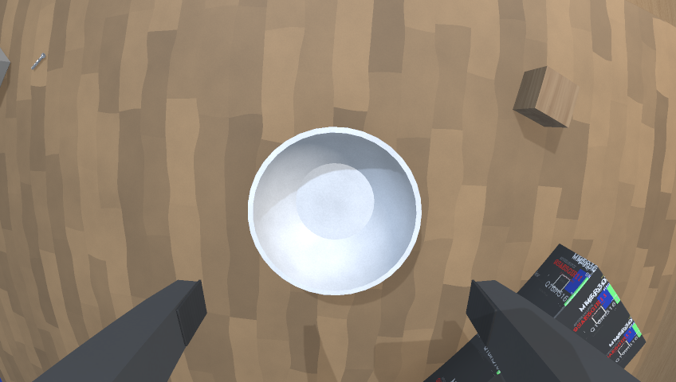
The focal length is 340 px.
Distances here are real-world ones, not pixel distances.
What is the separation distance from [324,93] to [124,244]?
7.57 inches

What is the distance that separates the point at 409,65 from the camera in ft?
0.684

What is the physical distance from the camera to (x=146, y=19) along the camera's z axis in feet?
0.658

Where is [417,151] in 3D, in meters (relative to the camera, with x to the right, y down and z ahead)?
(0.052, -0.026, 0.219)

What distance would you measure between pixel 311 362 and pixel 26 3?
0.422 metres

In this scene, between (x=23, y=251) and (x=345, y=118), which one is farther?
(x=23, y=251)

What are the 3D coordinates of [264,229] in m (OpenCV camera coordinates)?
(-0.044, 0.023, 0.198)

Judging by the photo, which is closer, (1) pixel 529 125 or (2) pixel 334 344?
(1) pixel 529 125

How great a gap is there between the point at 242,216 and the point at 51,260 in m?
0.209

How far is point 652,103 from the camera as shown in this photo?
0.684ft

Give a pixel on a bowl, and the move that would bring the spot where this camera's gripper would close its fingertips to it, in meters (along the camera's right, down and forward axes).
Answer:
[334,211], offset (-0.002, -0.022, 0.117)

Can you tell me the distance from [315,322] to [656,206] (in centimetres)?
33.3

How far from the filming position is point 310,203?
0.221 m

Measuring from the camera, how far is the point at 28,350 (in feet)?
0.855

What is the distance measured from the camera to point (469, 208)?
8.89 inches

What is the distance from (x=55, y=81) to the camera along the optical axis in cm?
20.7

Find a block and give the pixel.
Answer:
[547,97]

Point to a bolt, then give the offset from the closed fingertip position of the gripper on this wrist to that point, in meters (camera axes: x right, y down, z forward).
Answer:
[38, 60], offset (-0.259, -0.148, 0.095)

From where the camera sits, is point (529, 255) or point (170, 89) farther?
point (529, 255)

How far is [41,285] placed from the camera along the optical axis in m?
0.242
